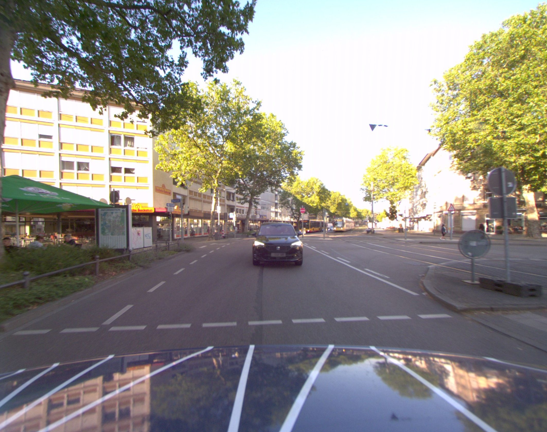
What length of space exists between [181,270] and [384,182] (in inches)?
2054

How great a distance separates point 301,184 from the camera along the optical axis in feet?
233

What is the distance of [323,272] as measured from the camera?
818 centimetres

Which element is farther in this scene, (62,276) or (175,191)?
(175,191)

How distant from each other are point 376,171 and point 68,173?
51.9 meters

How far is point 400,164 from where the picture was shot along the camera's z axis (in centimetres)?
4787

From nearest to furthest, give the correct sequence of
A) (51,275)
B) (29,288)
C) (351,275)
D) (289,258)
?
(29,288) → (51,275) → (351,275) → (289,258)

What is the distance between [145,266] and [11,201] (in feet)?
13.2

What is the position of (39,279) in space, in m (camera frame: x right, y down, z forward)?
(-5.18, 1.40, 4.63)

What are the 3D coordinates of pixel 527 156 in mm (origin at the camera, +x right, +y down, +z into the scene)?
(25059, -5784, 26202)

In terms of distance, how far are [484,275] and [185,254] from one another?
41.5ft

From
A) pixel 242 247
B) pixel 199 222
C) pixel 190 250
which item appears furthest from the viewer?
pixel 199 222

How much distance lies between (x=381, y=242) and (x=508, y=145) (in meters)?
14.3

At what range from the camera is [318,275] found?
7.77 m

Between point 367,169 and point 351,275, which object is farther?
point 367,169

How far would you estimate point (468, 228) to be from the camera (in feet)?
127

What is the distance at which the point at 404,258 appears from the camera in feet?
39.9

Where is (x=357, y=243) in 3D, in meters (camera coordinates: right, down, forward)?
(7.14, 2.45, 20.97)

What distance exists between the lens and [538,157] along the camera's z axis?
22.6 meters

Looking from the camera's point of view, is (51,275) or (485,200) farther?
(485,200)

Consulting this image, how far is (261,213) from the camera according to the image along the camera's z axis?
6480cm

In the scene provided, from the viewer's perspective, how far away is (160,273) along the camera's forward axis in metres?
7.75

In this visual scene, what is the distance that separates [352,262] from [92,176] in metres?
25.1
